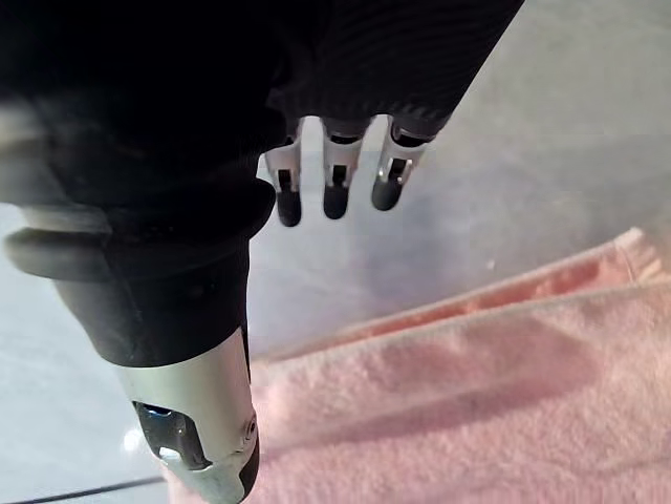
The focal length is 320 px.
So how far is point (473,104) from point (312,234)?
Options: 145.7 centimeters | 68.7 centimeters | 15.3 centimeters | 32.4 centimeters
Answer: 15.3 centimeters
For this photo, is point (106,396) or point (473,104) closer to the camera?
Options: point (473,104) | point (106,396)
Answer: point (473,104)
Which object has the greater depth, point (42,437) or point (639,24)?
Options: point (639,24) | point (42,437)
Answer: point (42,437)
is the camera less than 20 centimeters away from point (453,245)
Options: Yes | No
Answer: No
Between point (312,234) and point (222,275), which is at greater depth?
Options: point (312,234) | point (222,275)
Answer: point (312,234)
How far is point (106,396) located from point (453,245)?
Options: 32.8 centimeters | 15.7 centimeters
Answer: 32.8 centimeters
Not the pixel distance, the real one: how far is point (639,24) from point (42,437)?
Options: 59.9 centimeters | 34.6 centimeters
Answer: 59.9 centimeters
